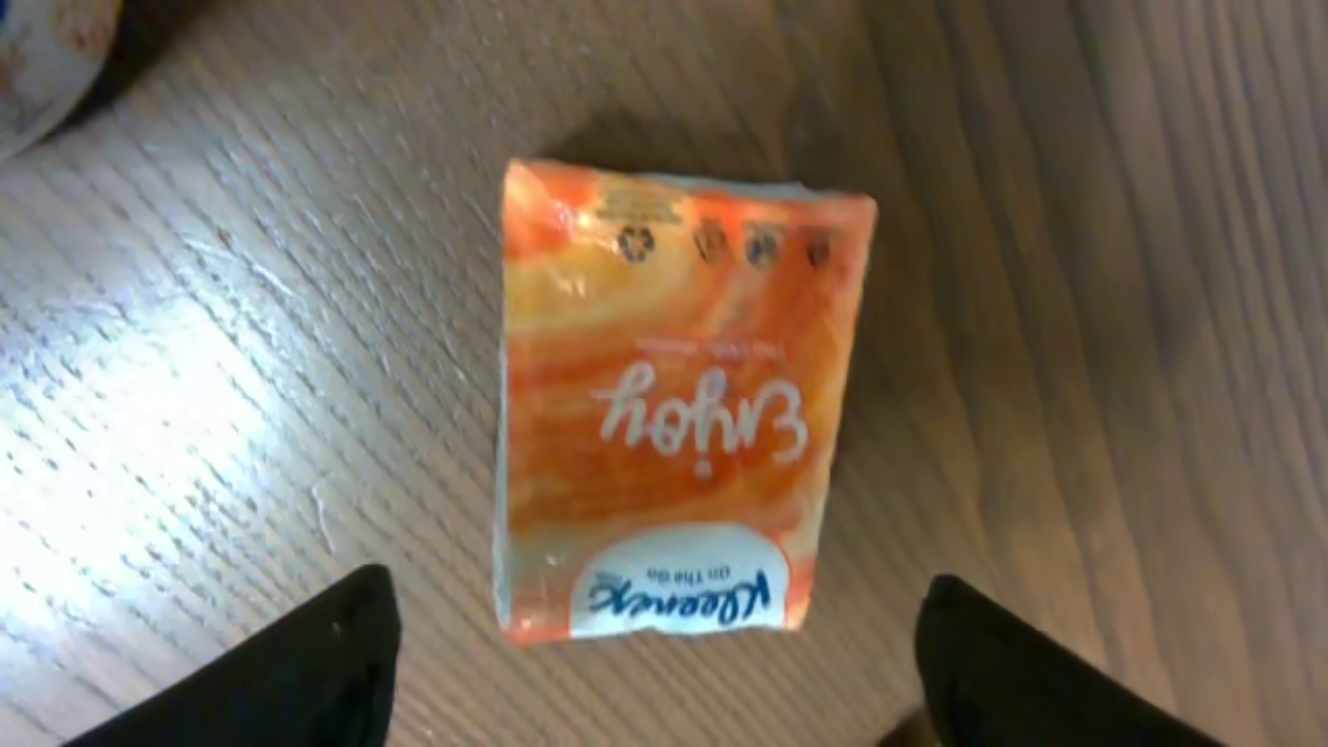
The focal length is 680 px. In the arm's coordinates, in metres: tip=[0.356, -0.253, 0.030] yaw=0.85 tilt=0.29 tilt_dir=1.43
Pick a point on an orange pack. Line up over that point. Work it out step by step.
Orange pack: at (685, 279)
Going straight down, the gripper lands at: (651, 584)
Gap right in the picture: about 0.005 m
Gap up in the picture: about 0.046 m
Picture right, in the arm's axes = (cos(yaw), sin(yaw)) = (cos(0.85), sin(0.85)) = (0.660, 0.751)
Picture up, in the arm's axes = (-sin(yaw), cos(yaw)) = (-0.751, 0.660)
Move = gap right * picture right + gap up * picture up = 0.005 * (0.660, 0.751) + 0.046 * (-0.751, 0.660) = (-0.031, 0.034) m
Goal = tip + move = (0.356, -0.253) + (-0.031, 0.034) = (0.325, -0.219) m
Length of the move = sqrt((-0.031)^2 + 0.034^2) = 0.046 m
Lined up already (within 0.02 m)? 0.046 >= 0.02, so no
